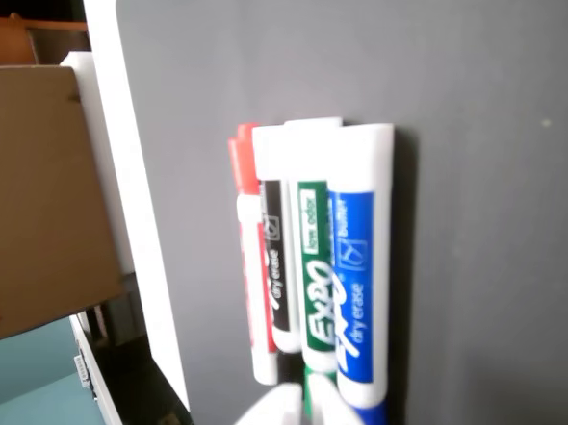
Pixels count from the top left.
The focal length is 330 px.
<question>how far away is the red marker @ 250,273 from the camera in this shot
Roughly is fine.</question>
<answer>14 cm</answer>
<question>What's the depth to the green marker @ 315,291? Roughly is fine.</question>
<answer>11 cm</answer>
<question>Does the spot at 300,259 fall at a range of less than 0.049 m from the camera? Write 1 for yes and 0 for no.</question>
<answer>0</answer>
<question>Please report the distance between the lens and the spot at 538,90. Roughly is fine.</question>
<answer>6 cm</answer>
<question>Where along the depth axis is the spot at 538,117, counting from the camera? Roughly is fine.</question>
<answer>6 cm</answer>
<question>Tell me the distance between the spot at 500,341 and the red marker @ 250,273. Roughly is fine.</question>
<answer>9 cm</answer>
